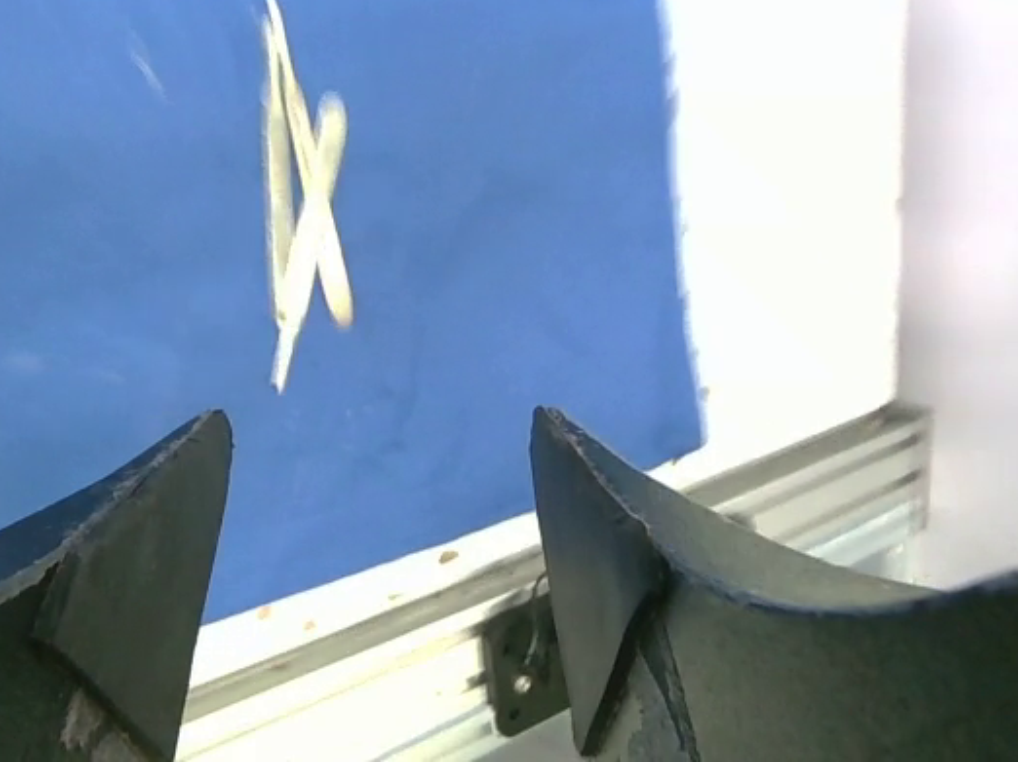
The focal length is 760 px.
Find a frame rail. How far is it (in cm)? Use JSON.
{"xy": [394, 667], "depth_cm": 39.7}
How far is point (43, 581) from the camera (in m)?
0.074
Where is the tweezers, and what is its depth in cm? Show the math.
Pixel: (299, 217)
Edges: (268, 193), (334, 191)
Apparent span = sqrt((334 - 268)^2 + (193 - 191)^2) = 66 px
Actual span: about 3.1 cm
Depth = focal length * actual span / apparent span = 760 * 3.1 / 66 = 35.7 cm
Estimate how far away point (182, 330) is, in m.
0.330
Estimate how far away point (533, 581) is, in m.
0.435
